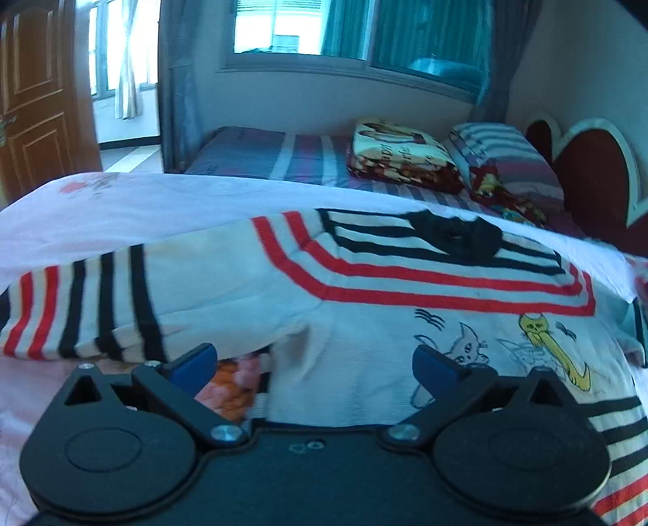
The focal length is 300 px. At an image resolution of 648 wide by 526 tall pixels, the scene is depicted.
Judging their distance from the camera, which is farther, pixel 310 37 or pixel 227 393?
pixel 310 37

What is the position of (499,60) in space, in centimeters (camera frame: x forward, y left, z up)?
(120.0, -109.8, 128.1)

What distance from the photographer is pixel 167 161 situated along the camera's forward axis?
150.1 cm

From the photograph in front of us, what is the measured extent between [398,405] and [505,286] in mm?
214

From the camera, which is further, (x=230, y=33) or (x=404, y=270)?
(x=230, y=33)

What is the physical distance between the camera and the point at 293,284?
265 mm

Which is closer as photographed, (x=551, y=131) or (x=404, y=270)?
(x=404, y=270)

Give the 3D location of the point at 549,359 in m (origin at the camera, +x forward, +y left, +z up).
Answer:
(0.215, -0.224, -0.085)

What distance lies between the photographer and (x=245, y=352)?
20.7 centimetres

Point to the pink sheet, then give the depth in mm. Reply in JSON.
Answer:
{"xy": [122, 198], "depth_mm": 355}

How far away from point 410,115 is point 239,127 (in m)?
1.020

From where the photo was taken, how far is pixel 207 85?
1.381m

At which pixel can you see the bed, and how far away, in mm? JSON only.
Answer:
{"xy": [259, 155], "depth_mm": 1229}

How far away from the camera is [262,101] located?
58.67 inches

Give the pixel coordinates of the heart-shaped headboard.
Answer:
(587, 170)

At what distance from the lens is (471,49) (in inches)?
51.36

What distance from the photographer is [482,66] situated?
1.349 m

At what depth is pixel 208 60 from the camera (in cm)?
128.8

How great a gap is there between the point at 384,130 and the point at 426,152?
1.075 feet

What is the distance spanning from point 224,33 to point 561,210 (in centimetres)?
203.7
